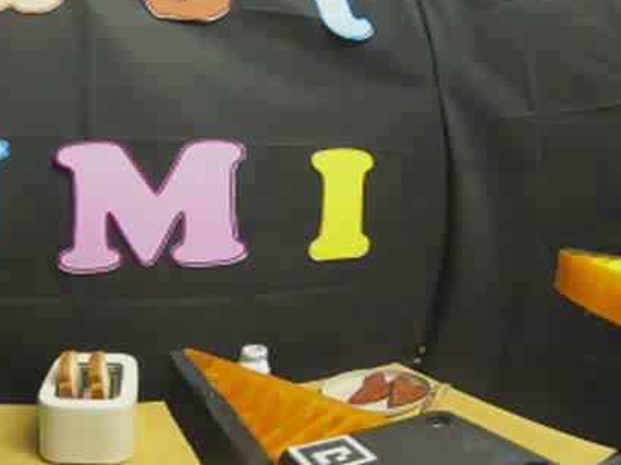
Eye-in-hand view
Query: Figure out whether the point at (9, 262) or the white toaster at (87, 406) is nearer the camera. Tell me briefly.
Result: Looks like the white toaster at (87, 406).
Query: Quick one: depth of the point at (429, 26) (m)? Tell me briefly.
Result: 1.102 metres from the camera.
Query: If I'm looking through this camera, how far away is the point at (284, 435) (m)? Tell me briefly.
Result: Depth: 0.098 metres.
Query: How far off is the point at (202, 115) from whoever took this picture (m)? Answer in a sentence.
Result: Its depth is about 0.884 metres.
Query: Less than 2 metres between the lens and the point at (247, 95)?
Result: Yes.
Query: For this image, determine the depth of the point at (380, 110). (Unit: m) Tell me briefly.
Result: Roughly 1.034 metres from the viewpoint.
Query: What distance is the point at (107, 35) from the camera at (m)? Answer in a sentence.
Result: I'd say 0.778 metres.
